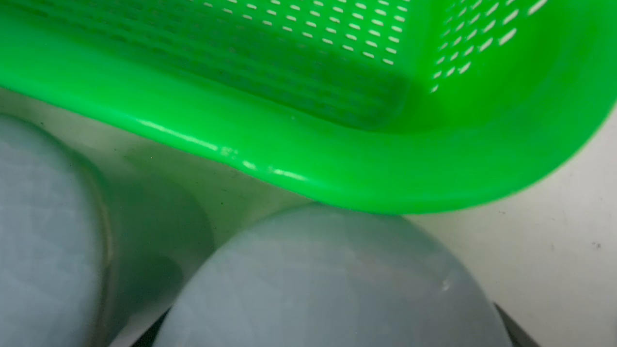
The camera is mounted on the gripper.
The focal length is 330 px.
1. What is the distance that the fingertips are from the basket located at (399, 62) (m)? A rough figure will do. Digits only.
0.13
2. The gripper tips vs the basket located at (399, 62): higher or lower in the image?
lower
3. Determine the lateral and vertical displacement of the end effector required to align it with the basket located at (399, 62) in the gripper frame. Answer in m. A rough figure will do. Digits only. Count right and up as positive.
(0.04, 0.04)
